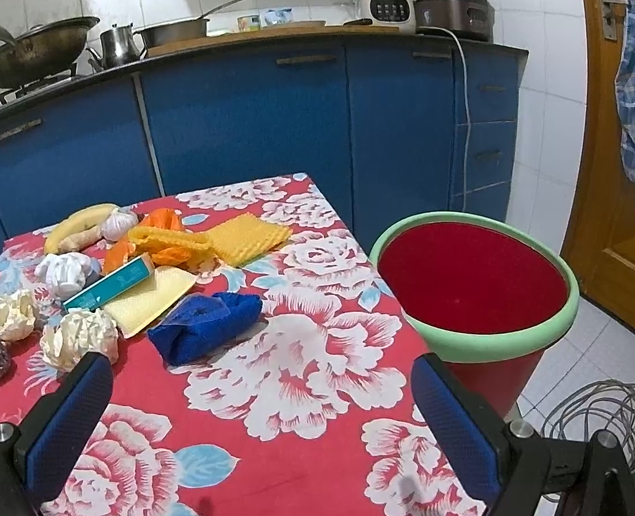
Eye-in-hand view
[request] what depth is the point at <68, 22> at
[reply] 521 millimeters.
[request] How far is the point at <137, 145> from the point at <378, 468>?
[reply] 688 millimeters.
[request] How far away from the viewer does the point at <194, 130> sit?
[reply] 660 millimeters.
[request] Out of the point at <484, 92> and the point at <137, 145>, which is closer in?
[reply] The point at <137, 145>.
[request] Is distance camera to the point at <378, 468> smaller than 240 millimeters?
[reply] Yes.
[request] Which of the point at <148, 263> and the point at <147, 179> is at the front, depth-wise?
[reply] The point at <148, 263>.
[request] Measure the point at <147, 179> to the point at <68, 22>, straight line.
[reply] 454 millimeters.
